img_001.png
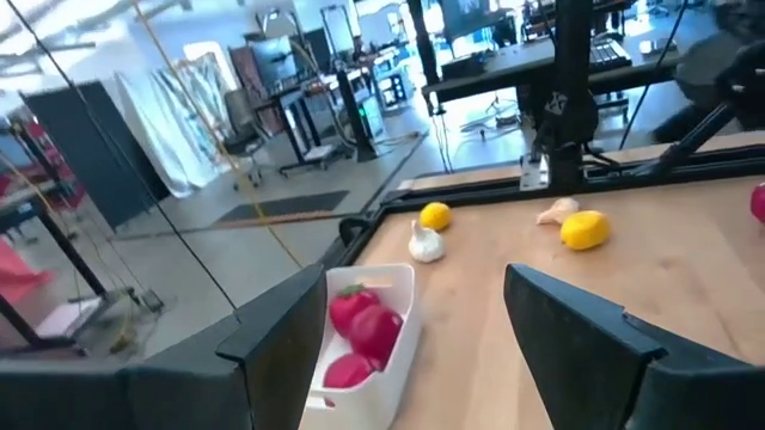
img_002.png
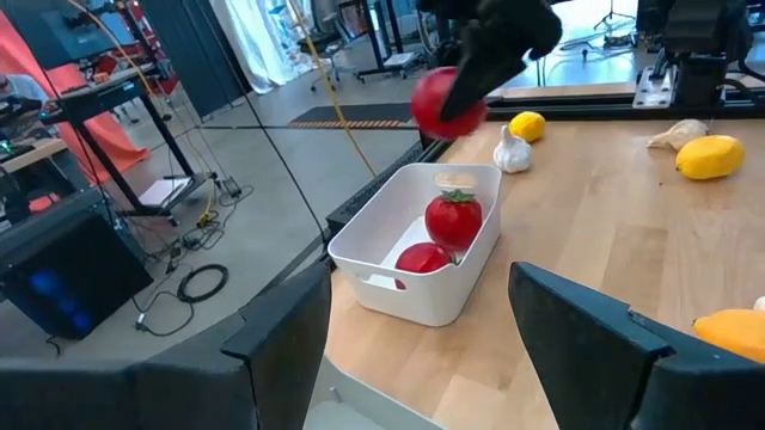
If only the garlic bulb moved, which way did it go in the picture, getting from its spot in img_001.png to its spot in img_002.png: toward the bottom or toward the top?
toward the top
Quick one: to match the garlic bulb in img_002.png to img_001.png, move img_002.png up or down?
down
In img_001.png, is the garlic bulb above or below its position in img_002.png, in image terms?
below
